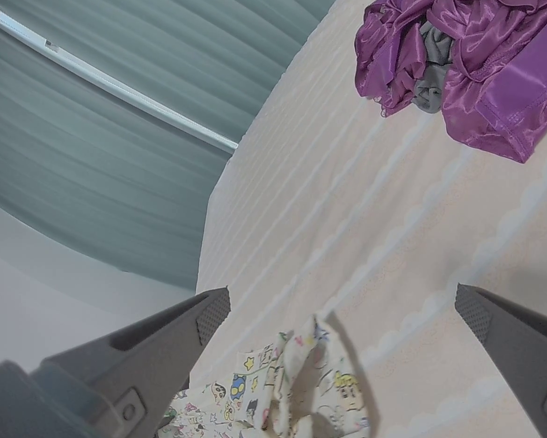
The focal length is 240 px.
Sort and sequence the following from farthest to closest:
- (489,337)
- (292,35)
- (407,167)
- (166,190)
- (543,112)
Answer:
(166,190), (292,35), (407,167), (543,112), (489,337)

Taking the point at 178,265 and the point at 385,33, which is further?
the point at 178,265

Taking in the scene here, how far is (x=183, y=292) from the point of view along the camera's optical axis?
7.960ft

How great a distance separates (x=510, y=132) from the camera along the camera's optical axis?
12.5 centimetres

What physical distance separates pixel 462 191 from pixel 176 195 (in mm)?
1988

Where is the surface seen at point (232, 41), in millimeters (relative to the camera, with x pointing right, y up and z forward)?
(-314, 1069, 1280)

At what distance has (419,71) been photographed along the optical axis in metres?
0.186

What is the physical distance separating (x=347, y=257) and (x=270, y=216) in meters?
0.276

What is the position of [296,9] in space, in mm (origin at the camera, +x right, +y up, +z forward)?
(72, 1297, 1175)

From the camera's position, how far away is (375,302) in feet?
0.733

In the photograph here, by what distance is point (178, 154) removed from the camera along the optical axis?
171.7 centimetres

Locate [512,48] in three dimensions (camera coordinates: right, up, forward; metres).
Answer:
(0.174, 0.123, 0.092)

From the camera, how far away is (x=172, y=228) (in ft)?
6.886

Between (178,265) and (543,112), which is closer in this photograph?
(543,112)

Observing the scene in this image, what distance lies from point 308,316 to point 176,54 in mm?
1631

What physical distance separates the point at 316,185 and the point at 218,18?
1.444m

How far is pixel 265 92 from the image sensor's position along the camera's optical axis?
4.917ft

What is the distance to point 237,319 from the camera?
52.3 centimetres

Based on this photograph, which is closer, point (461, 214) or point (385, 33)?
point (461, 214)

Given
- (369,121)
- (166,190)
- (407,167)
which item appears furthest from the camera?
(166,190)

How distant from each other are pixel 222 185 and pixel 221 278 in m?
0.659

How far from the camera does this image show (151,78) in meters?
1.361

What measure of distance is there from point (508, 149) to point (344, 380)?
26.4 cm
